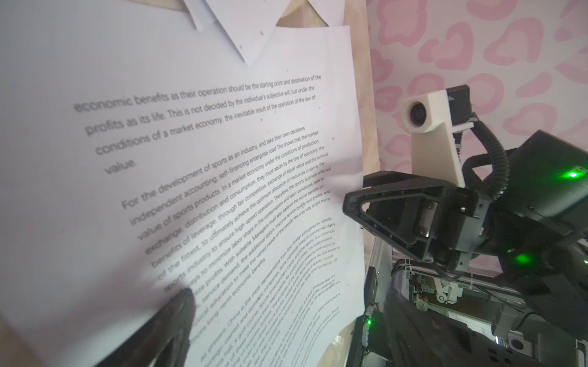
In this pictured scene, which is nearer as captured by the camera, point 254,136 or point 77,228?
point 77,228

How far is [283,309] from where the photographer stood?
0.527 ft

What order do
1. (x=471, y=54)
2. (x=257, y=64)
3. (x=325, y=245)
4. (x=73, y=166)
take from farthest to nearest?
(x=471, y=54) → (x=325, y=245) → (x=257, y=64) → (x=73, y=166)

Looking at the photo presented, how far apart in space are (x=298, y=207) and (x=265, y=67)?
9.6cm

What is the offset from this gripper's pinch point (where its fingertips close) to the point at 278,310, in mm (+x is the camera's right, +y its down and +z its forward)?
(-6, 40, 62)

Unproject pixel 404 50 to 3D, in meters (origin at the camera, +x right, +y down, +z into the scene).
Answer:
(0.215, -0.228, 0.377)

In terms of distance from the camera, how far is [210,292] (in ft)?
0.338

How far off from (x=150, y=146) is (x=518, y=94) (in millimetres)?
523

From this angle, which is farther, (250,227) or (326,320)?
(326,320)

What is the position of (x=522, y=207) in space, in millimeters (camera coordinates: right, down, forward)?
(200, 19, 174)

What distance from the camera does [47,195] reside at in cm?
5.7

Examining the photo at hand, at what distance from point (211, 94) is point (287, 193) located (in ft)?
0.265

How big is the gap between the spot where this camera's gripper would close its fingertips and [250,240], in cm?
4.2

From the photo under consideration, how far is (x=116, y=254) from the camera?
0.070 m

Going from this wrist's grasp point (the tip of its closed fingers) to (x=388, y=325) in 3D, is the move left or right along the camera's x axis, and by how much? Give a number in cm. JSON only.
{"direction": "right", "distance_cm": 4.5}

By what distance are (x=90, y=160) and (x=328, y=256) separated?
0.651 ft

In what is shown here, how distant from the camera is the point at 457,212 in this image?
0.159 meters

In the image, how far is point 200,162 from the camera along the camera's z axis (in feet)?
0.309

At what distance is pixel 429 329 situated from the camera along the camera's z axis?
6.8 cm

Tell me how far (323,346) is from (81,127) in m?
0.266

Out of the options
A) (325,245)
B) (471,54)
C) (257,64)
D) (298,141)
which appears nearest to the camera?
(257,64)

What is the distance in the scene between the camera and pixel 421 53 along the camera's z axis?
0.368 meters

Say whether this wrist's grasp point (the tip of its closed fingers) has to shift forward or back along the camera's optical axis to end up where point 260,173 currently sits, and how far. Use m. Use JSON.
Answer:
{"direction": "forward", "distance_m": 0.034}

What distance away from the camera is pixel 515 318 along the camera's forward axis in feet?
1.913

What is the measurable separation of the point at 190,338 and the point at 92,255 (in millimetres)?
58

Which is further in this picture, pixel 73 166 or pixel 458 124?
pixel 458 124

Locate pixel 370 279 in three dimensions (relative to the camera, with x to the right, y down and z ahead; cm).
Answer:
(16.0, 17.4, 39.8)
